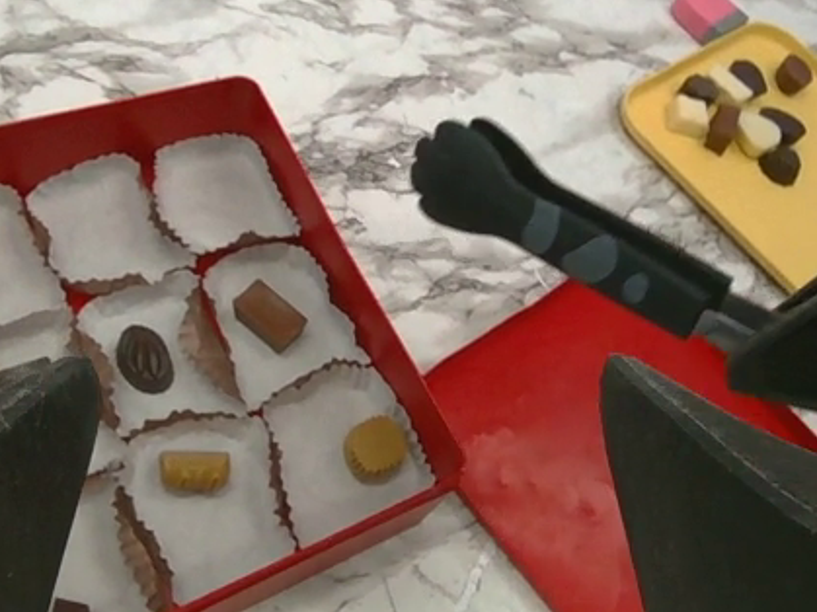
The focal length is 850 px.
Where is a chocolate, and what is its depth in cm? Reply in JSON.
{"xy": [273, 320], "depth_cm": 43.5}
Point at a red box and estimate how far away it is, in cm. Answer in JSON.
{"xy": [20, 151], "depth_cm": 42.8}
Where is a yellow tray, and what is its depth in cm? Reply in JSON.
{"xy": [790, 223], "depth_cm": 59.5}
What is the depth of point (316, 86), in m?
0.556
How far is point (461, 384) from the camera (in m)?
0.462
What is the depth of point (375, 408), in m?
0.432
